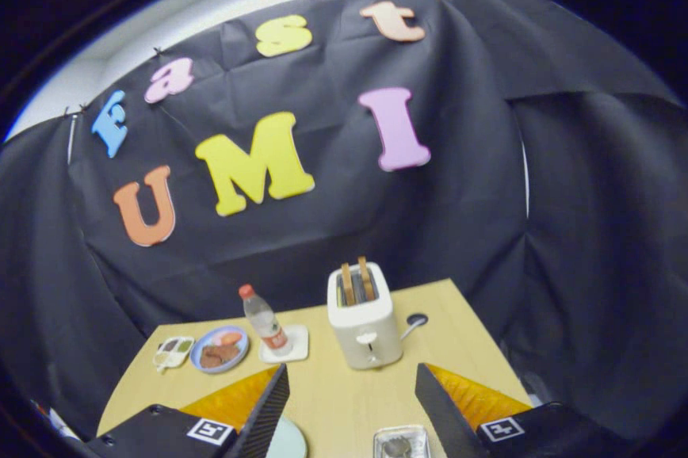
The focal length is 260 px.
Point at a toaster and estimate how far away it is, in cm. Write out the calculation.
Position in the image: (363, 321)
Edge pixels: (330, 322), (392, 307)
Apparent span = √((392 − 330)² + (322 − 307)²) = 64 px
Actual span ≈ 11.6 cm
Depth = focal length × actual span ÷ apparent span = 260 × 11.6 ÷ 64 = 47.1 cm
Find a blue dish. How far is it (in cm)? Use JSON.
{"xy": [222, 331], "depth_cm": 69.6}
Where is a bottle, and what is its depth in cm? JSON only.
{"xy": [261, 315], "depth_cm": 53.0}
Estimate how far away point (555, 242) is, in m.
0.606
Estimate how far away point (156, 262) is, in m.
0.791
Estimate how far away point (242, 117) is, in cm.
63.3
